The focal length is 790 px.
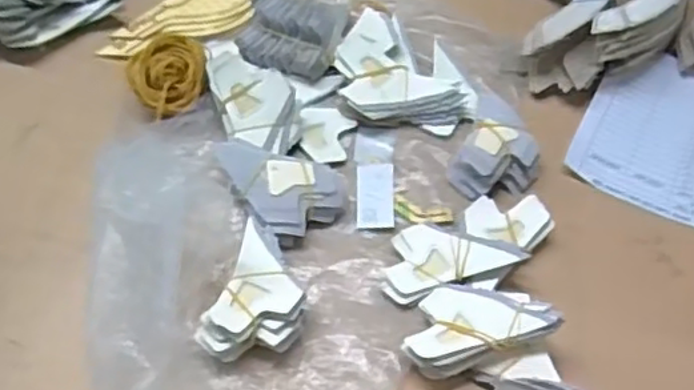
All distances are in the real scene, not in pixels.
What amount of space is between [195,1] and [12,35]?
13.1 cm

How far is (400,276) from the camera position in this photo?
47.1 centimetres

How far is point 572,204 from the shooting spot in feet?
1.678

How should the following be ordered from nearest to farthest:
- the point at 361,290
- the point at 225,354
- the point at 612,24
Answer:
the point at 225,354 → the point at 361,290 → the point at 612,24

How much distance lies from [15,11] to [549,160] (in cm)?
38.9

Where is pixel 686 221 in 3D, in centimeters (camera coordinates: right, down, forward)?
(22.1, 1.7, 50.2)

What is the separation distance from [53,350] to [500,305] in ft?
0.834

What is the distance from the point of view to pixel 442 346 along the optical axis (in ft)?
1.401

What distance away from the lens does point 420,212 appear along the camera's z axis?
0.504 meters

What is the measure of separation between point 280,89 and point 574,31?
20.7 cm

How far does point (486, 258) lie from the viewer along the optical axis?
46.7 cm

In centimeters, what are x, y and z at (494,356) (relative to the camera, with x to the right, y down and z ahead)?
(8.3, 9.0, 43.3)

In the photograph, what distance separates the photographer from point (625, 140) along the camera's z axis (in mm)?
544

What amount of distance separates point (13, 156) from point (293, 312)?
230 mm

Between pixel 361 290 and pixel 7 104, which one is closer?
pixel 361 290

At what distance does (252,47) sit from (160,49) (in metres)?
0.064

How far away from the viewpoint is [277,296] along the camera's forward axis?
44.4cm

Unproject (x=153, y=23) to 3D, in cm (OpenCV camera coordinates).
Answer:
(-14.2, -12.6, 59.5)

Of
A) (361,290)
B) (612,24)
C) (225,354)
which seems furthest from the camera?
(612,24)

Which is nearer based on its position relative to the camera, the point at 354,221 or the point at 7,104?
the point at 354,221

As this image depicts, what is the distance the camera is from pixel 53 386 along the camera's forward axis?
0.439 meters

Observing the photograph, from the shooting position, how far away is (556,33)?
21.49 inches

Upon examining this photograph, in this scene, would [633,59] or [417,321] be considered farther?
[633,59]
